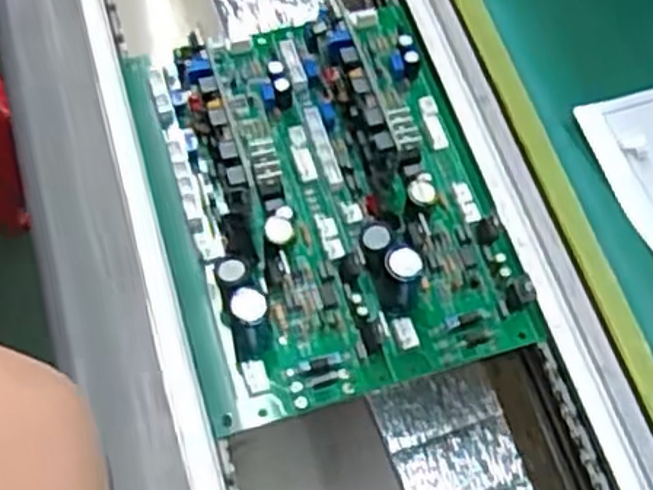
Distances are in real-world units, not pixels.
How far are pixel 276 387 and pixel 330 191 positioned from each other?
0.288 feet

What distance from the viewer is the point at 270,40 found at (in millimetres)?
416

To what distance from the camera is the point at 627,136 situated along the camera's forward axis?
15.05 inches

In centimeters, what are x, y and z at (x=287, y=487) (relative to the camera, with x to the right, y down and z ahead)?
(-1.8, 11.6, 43.1)

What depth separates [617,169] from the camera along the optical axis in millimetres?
380

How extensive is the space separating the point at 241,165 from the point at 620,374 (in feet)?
0.545

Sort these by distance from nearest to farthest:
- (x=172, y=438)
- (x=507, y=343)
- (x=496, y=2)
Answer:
(x=172, y=438) → (x=507, y=343) → (x=496, y=2)

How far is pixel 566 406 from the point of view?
349mm

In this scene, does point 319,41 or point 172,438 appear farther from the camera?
point 319,41

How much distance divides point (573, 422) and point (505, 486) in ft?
0.309

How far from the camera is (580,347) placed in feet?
1.136

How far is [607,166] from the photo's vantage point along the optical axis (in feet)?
1.253

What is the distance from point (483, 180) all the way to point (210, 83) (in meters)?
0.121

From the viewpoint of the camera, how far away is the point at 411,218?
36.6 centimetres

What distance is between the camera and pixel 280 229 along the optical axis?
35.3 centimetres

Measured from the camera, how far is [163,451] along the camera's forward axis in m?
0.322

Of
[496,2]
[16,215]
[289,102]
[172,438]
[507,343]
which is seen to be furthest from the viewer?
[16,215]

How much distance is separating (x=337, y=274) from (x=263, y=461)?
0.398 ft

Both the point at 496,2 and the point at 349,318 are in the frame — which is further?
the point at 496,2

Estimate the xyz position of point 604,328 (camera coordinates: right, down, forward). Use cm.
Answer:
(10.9, 3.3, 34.5)

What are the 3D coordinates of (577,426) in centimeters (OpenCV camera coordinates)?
(9.7, 7.0, 34.3)

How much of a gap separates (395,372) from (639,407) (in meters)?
0.093

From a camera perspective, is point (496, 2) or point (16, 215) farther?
point (16, 215)
